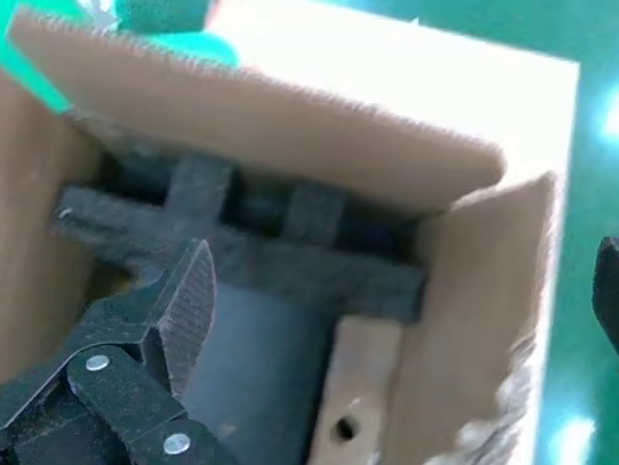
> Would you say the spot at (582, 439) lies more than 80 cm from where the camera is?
no
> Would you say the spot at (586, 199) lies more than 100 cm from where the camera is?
no
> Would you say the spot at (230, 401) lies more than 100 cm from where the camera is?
no
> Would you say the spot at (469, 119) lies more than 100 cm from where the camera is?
no
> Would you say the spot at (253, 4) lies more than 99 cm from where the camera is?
no
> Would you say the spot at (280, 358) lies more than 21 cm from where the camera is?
yes
